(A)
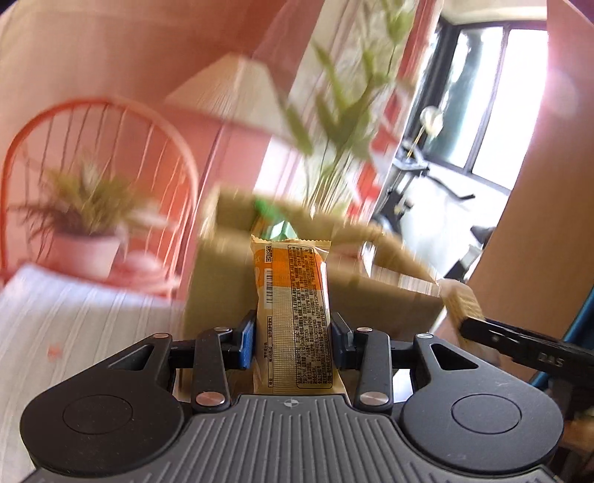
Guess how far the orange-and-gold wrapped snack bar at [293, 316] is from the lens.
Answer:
13.2 cm
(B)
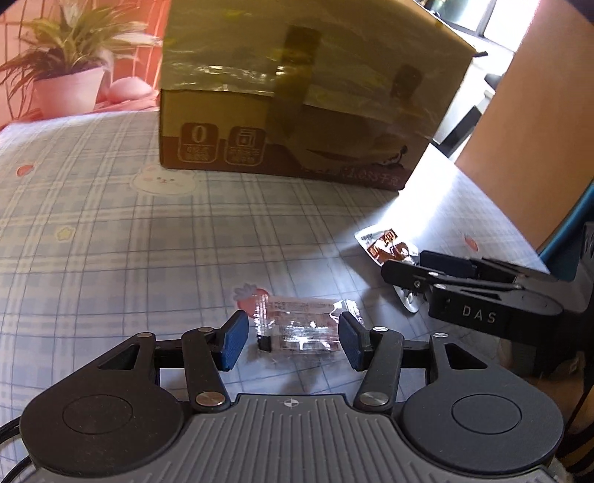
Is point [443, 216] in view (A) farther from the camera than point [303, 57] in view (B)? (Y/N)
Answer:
Y
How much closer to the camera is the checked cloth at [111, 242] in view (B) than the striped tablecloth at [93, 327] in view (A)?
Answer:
13.8 cm
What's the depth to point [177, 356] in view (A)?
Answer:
8.6 cm
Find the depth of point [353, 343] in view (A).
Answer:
10.3 cm
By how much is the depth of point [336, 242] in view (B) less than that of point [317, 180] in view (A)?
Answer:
37.7 cm
